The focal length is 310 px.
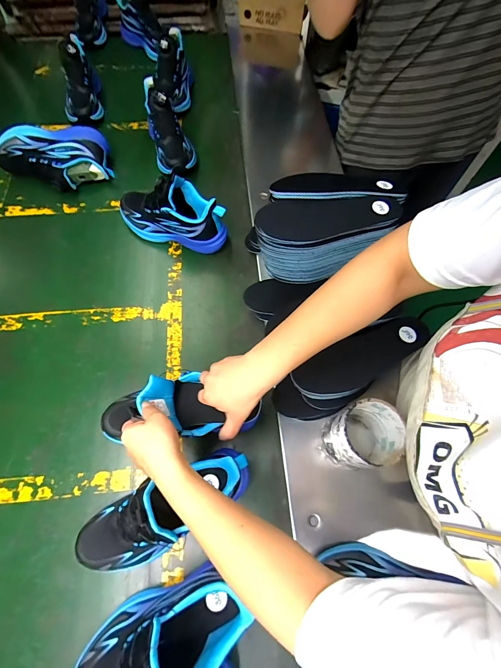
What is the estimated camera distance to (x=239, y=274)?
0.658 meters

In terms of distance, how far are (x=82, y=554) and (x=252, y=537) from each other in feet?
0.941

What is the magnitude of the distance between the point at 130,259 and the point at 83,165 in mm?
257

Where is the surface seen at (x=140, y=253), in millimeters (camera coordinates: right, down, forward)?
(-243, -176, 689)

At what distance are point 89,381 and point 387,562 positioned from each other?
53.7 cm

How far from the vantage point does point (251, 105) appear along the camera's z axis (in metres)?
1.266

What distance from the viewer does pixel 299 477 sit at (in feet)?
2.105

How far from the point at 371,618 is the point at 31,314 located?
0.696 metres

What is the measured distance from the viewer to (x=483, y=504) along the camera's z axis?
20.8 centimetres

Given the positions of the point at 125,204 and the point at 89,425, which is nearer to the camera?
the point at 89,425

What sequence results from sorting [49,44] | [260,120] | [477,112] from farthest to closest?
[260,120] > [49,44] > [477,112]

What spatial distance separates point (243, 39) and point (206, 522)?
1.360 m

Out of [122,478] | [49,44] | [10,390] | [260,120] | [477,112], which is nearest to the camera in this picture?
[122,478]

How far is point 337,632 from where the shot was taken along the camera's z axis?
0.720 feet

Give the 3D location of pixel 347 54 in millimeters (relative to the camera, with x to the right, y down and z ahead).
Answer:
(312, -903, 1010)

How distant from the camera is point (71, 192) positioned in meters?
0.730

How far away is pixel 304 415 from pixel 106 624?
0.378m

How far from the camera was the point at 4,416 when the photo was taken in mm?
532

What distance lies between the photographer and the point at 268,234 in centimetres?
49.9

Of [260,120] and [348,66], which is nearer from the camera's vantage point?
[348,66]

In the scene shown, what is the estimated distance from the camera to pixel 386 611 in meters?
0.208

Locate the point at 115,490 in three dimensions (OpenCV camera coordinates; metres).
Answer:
(-0.211, 0.244, 0.488)

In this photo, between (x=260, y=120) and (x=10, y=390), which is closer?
(x=10, y=390)
